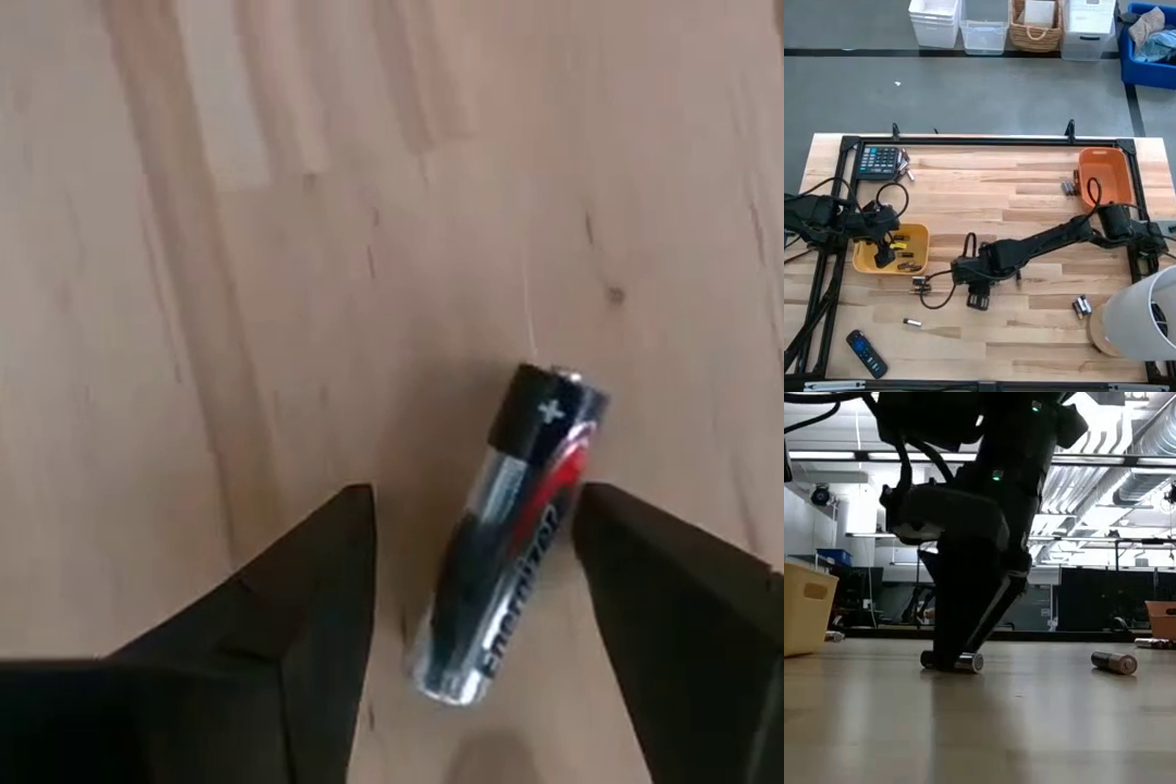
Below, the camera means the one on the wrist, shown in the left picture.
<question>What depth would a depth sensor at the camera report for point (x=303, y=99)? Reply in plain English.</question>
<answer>Seen from the camera, point (x=303, y=99) lies at a depth of 99 mm.</answer>
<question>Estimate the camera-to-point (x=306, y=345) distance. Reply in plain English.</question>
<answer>From the lens, point (x=306, y=345) is about 102 mm away.</answer>
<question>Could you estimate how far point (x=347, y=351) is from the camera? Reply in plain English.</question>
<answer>In this image, the depth of point (x=347, y=351) is roughly 102 mm.</answer>
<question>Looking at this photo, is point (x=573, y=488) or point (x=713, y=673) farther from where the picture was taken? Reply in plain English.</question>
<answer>From the camera's viewpoint, the farther of point (x=573, y=488) and point (x=713, y=673) is point (x=573, y=488).</answer>
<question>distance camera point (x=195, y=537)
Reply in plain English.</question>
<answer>From the lens, point (x=195, y=537) is about 107 mm away.</answer>
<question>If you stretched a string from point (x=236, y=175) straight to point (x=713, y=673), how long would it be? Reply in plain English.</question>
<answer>The 3D distance between point (x=236, y=175) and point (x=713, y=673) comes to 86 mm.</answer>
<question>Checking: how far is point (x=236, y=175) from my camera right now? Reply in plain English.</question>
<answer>The range from the camera to point (x=236, y=175) is 101 mm.</answer>
